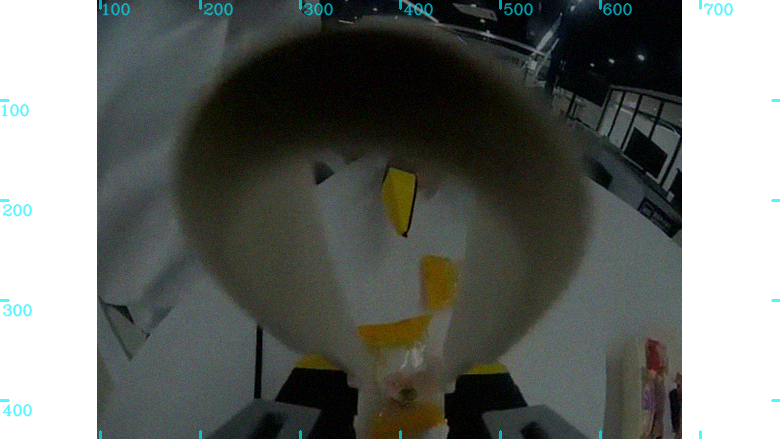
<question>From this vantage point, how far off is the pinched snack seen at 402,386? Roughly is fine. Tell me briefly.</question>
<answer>Close to 11cm.</answer>
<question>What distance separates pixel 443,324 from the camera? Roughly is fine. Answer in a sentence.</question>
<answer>That's 15cm.</answer>
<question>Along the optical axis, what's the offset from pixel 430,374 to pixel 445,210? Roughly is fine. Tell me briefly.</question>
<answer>14cm farther.</answer>
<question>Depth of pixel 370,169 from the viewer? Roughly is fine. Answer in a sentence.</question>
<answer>It's 31cm away.</answer>
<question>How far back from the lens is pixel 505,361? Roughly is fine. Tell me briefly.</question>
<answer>Roughly 13cm from the viewpoint.</answer>
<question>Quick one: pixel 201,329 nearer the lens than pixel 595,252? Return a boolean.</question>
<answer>True</answer>
